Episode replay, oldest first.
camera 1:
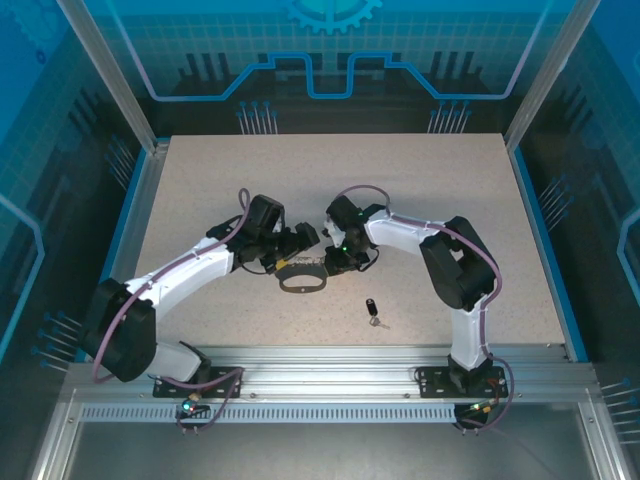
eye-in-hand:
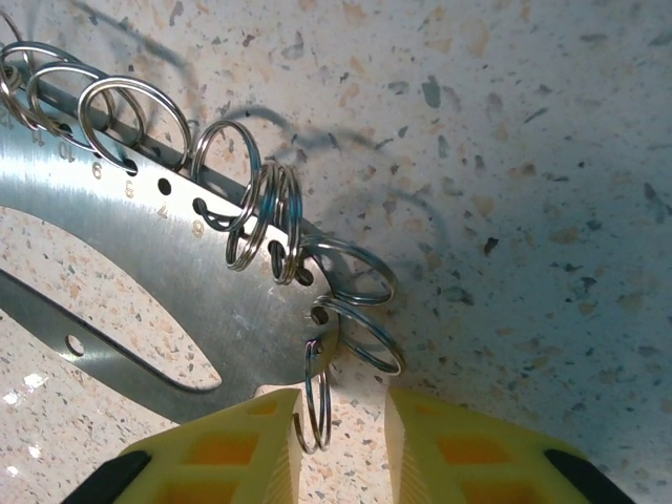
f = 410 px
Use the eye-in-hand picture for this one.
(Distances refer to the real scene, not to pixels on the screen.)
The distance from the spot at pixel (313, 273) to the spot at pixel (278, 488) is 4.1 cm.
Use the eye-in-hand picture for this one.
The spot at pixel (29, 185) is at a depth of 11.2 cm.
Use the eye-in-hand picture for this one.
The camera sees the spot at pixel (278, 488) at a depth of 6.4 cm.
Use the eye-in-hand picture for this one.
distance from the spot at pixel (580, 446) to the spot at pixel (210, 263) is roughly 8.9 cm
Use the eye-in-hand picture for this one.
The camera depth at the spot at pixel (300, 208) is 8.3 cm.
